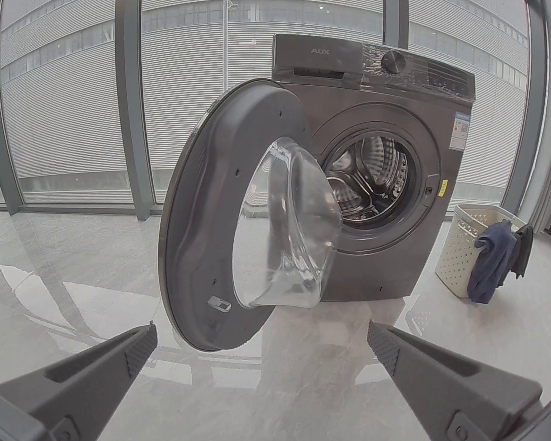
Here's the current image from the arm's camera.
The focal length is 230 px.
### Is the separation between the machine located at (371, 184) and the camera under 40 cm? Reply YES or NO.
NO

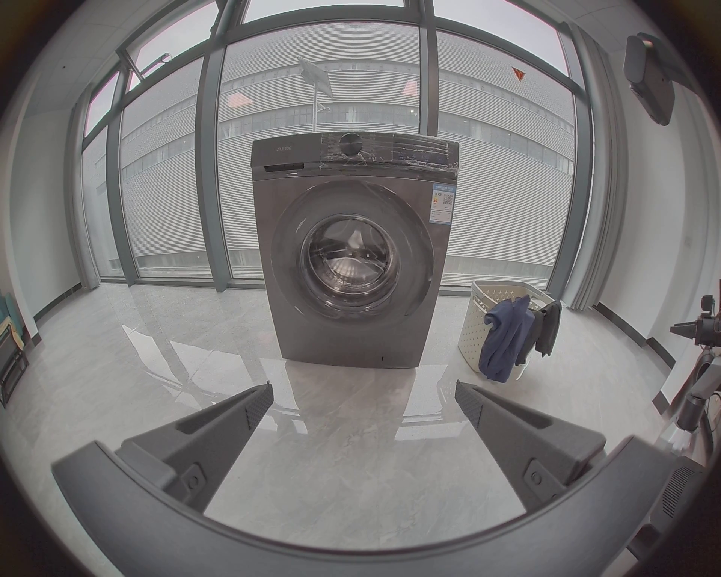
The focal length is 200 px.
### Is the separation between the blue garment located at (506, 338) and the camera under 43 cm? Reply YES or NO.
NO

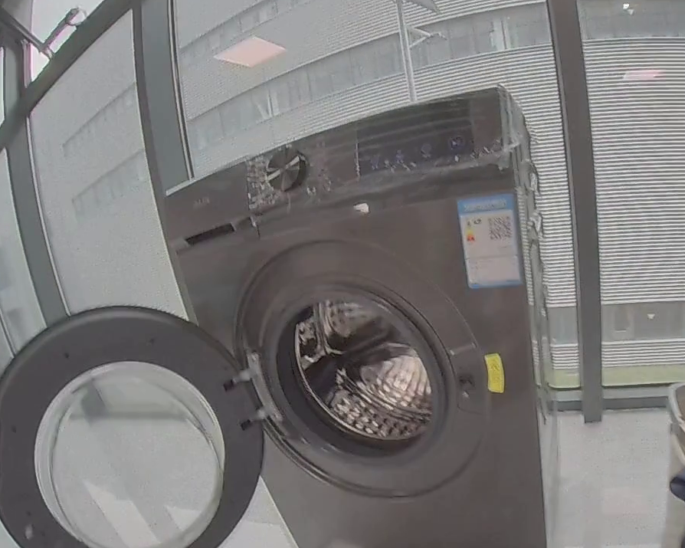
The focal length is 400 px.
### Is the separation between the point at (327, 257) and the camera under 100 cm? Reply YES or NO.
YES

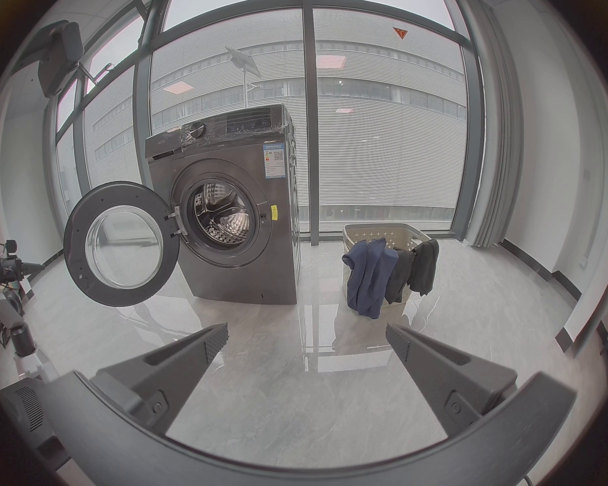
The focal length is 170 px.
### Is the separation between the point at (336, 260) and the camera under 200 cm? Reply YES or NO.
YES

